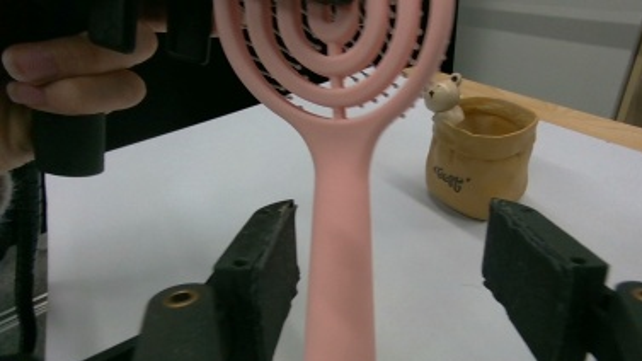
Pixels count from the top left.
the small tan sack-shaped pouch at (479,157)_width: 7.5 cm.
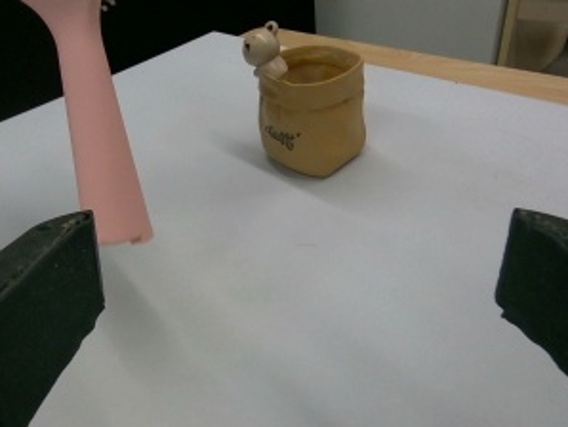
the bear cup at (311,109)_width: 7.5 cm.
